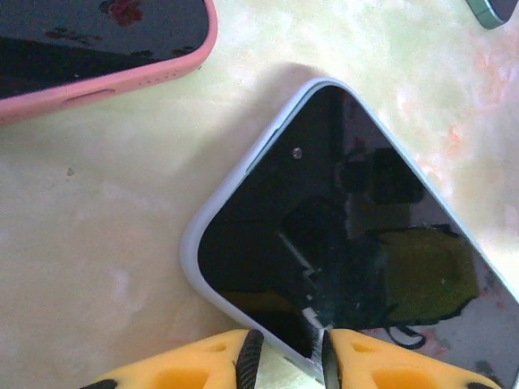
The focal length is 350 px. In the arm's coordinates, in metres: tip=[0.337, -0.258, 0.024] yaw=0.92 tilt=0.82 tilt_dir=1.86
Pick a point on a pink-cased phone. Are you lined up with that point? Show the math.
Pink-cased phone: pixel (30, 105)
Where the gripper would land if it went straight down: (289, 323)
Gap right in the image ≈ -0.061 m
Gap up in the image ≈ 0.048 m
Image right, in the arm's axes = (cos(yaw), sin(yaw)) = (cos(0.92), sin(0.92)) = (0.606, 0.796)
Image up, in the arm's axes = (-sin(yaw), cos(yaw)) = (-0.796, 0.606)
Move = gap right · image right + gap up · image up = -0.061 · (0.606, 0.796) + 0.048 · (-0.796, 0.606) = (-0.075, -0.019) m
Goal = tip + move = (0.337, -0.258) + (-0.075, -0.019) = (0.262, -0.277) m
Distance to move = √((-0.075)² + (-0.019)²) = 0.077 m
Lined up (within 0.02 m)? 0.077 ≥ 0.02, so no
